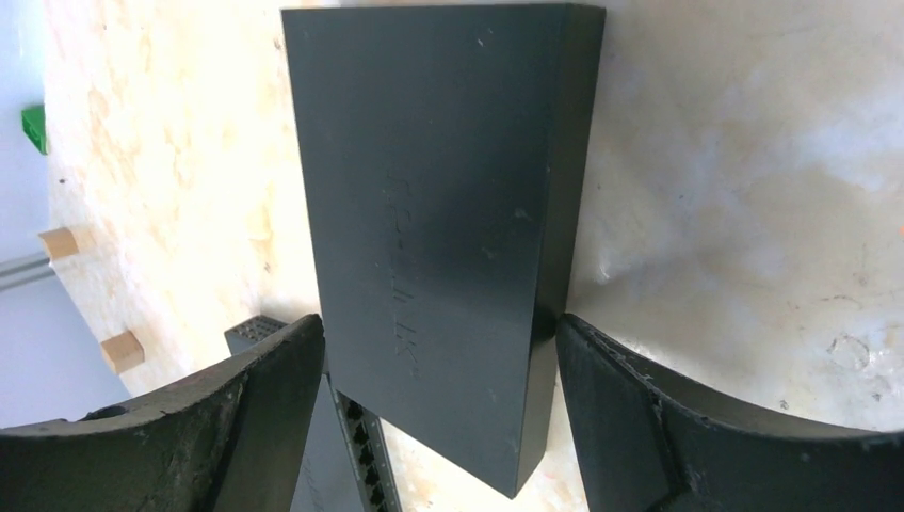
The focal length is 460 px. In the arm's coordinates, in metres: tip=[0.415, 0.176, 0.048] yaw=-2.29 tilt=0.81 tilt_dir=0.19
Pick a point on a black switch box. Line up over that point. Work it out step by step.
Black switch box: pixel (444, 91)
Spot straight below the gripper: (447, 318)
Offset right in the image ~ 0.000 m
Offset up in the image ~ 0.071 m
Image right, in the arm's axes = (cos(yaw), sin(yaw)) = (cos(-2.29), sin(-2.29)) = (-0.659, -0.752)
Image up, in the arm's axes = (-sin(yaw), cos(yaw)) = (0.752, -0.659)
Move = offset right * image right + offset up * image up = 0.000 * (-0.659, -0.752) + 0.071 * (0.752, -0.659) = (0.053, -0.047) m
Goal = tip + move = (0.415, 0.176) + (0.053, -0.047) = (0.468, 0.129) m
Length of the move = sqrt(0.053**2 + (-0.047)**2) = 0.071 m
Lined up before moving (within 0.02 m)? 0.071 >= 0.02, so no
